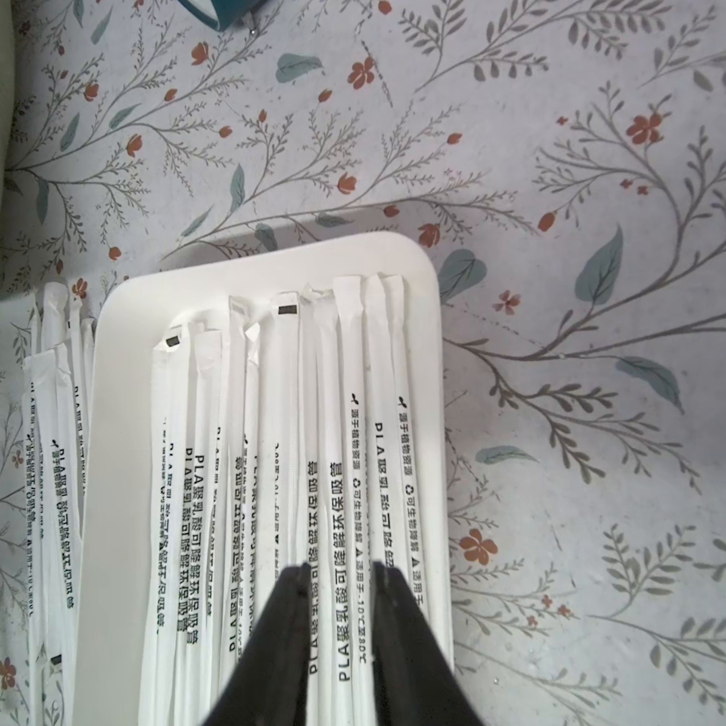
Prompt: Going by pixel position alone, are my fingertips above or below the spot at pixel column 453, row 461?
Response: below

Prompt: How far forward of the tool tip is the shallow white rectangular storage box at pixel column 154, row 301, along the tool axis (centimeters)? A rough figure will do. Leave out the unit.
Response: 16

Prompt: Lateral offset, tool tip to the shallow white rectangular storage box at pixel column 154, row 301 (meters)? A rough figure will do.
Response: 0.11 left

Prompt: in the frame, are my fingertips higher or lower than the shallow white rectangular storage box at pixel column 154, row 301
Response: lower

